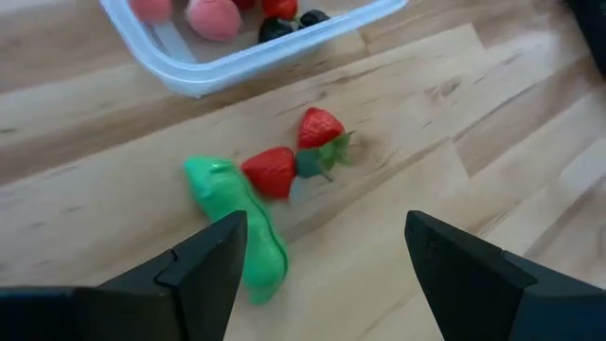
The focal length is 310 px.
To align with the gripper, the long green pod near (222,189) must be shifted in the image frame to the right.
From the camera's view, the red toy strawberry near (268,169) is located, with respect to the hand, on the left.
